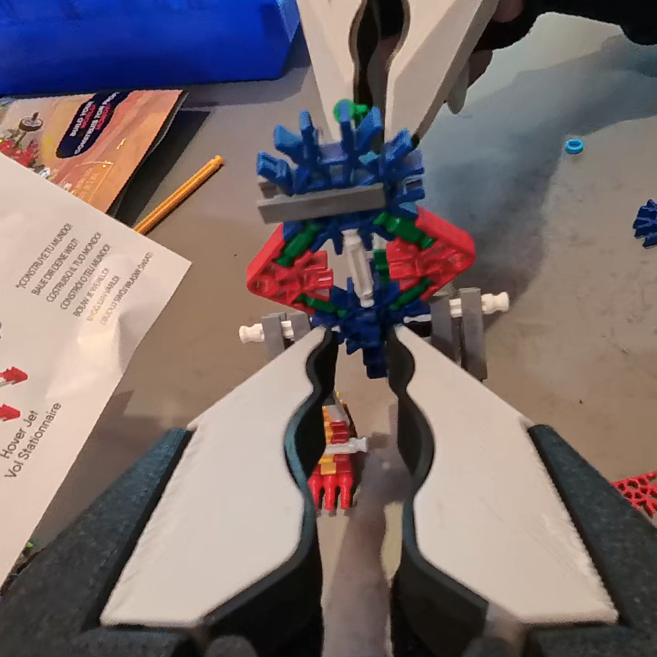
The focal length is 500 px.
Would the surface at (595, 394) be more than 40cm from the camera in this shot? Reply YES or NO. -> NO
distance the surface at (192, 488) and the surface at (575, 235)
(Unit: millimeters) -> roughly 236mm
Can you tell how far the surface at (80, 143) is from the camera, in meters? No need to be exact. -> roughly 0.36m
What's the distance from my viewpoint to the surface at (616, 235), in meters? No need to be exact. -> roughly 0.24m
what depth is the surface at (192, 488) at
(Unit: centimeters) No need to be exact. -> roughly 8cm
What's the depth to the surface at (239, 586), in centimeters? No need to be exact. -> roughly 6cm
